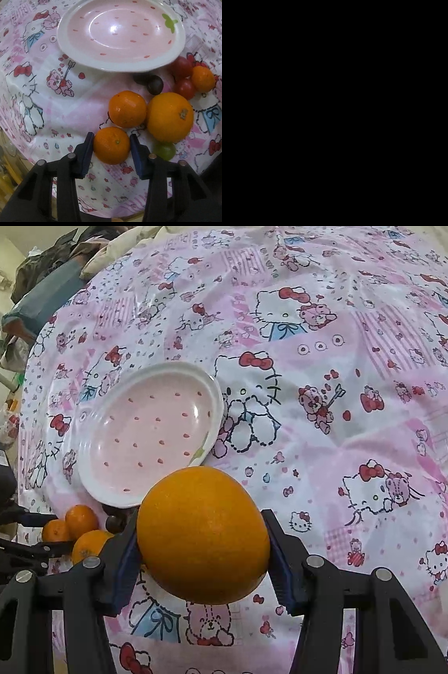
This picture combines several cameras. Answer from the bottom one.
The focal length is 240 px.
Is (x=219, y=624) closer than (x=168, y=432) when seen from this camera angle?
Yes

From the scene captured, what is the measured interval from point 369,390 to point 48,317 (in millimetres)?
692

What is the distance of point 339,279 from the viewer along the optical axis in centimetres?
27.9

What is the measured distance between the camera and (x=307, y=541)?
17.2 centimetres

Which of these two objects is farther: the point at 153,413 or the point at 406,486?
the point at 153,413

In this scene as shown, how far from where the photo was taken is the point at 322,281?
11.99 inches

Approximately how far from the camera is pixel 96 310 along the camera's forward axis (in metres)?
0.468

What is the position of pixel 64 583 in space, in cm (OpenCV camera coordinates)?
(-5.1, 4.4, 5.8)

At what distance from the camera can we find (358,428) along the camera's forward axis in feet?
0.714

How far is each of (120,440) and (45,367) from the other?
34.4 cm

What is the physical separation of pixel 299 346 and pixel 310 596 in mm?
270

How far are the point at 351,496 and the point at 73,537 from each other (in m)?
0.292

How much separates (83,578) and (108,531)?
20.0 centimetres

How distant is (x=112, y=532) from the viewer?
9.38 inches

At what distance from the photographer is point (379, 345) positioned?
8.93 inches

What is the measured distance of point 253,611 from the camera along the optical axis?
0.155 meters

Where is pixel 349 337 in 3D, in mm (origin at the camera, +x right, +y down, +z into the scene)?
(151, -133, 240)

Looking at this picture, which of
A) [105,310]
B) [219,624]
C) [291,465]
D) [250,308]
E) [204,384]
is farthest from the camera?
[105,310]

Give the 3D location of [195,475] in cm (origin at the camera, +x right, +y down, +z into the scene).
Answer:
(-1.1, 1.0, 9.7)

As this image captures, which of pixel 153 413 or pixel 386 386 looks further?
pixel 153 413

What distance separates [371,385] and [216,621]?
27.1 centimetres

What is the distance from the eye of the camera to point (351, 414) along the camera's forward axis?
222 millimetres

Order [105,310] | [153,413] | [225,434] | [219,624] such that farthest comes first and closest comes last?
[105,310] > [153,413] > [225,434] > [219,624]
